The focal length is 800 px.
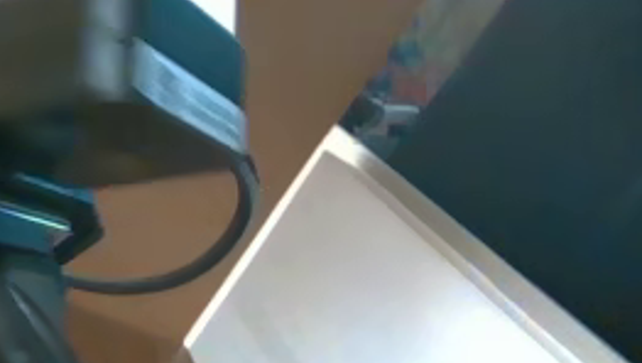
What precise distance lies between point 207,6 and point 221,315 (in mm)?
1047

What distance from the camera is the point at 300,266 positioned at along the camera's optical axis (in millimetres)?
1068

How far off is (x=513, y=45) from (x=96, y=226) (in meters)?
1.05

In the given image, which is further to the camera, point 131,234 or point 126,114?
point 131,234

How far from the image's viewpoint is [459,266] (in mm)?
873

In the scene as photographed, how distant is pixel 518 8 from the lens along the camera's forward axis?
116.9 centimetres

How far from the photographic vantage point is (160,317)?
1.16m

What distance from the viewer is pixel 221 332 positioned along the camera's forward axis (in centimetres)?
113.7

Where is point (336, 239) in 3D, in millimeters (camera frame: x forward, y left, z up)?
(1038, -16, -74)

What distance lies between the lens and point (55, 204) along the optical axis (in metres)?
0.18

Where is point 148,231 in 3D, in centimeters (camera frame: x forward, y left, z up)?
(108.3, 23.9, -6.8)

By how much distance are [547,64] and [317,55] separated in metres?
0.34

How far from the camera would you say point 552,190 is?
1307mm

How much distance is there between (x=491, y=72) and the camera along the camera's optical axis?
3.893 feet

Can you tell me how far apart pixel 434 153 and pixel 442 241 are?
31.2 centimetres

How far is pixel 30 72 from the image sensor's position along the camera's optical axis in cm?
12.6

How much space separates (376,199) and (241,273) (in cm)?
25.8

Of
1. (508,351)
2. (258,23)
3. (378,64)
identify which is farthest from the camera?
(378,64)

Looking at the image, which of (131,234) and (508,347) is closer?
(508,347)

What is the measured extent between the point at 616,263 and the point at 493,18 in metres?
0.51

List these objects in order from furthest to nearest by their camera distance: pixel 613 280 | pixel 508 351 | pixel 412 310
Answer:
pixel 613 280 → pixel 412 310 → pixel 508 351

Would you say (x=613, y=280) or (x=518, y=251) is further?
(x=613, y=280)

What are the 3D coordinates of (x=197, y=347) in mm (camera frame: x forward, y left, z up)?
(1173, 185, -248)
